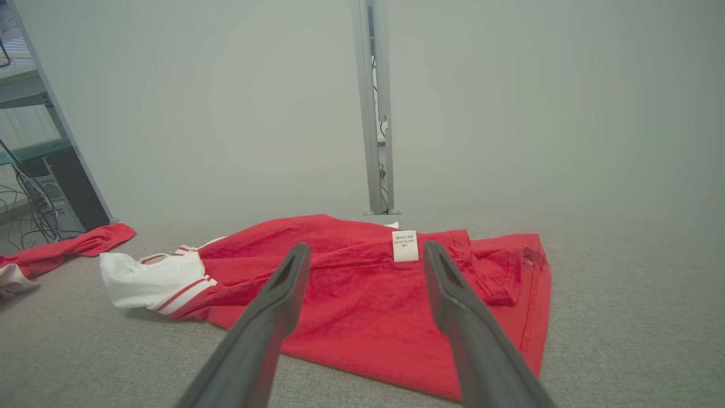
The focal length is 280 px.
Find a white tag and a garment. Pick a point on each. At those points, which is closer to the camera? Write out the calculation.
White tag: pixel (404, 237), depth ~ 28.1 cm
Garment: pixel (366, 333), depth ~ 23.9 cm
Comparison: 23.9 < 28.1
Closer to the camera: garment
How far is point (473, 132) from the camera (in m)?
0.685
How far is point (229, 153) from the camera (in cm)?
81.9
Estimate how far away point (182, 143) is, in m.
0.828
